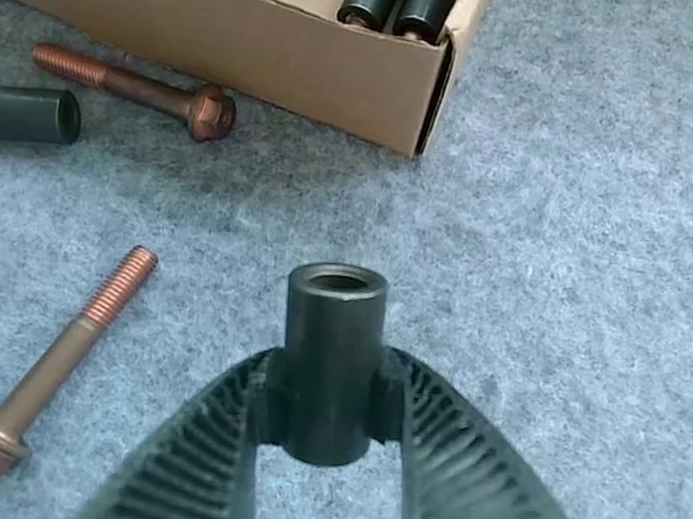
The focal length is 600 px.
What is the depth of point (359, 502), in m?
0.181
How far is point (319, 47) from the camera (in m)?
0.178
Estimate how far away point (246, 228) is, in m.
0.213
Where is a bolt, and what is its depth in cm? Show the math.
Pixel: (207, 108)
Opposite edges: (58, 75), (234, 120)
Size in pixels = sqrt((234 - 58)^2 + (120 - 75)^2) = 182 px
Physical size ≈ 6.8 cm
Depth = focal length * physical size / size in pixels = 600 * 6.8 / 182 = 22.4 cm
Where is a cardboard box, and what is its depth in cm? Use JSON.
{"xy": [231, 8], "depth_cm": 17.6}
